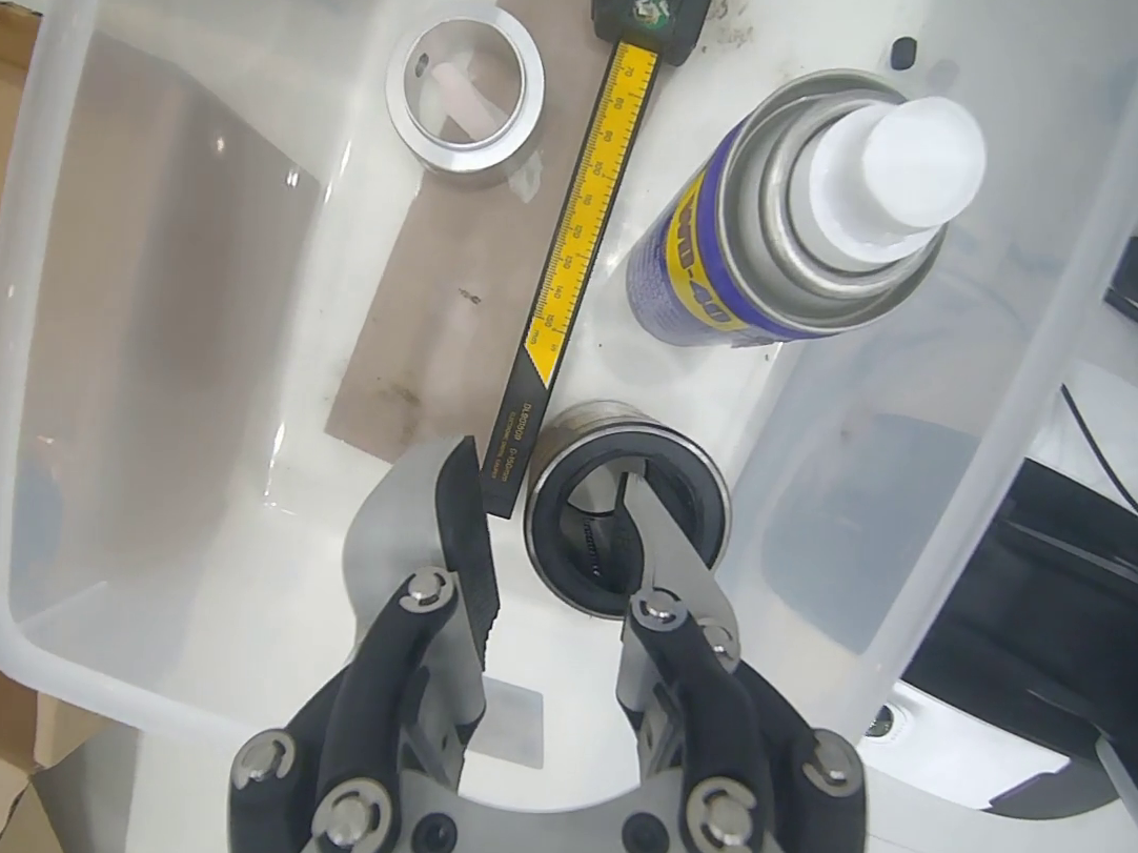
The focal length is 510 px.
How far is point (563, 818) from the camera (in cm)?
6.1
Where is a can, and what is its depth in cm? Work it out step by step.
Position in the image: (720, 268)
Opposite edges: (743, 121), (808, 336)
Size in pixels = sqrt((808 - 743)^2 + (336 - 121)^2) = 225 px
Real size: about 3.9 cm
Depth = focal length * real size / size in pixels = 510 * 3.9 / 225 = 8.8 cm
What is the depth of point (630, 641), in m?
0.091
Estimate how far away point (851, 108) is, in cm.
7.3
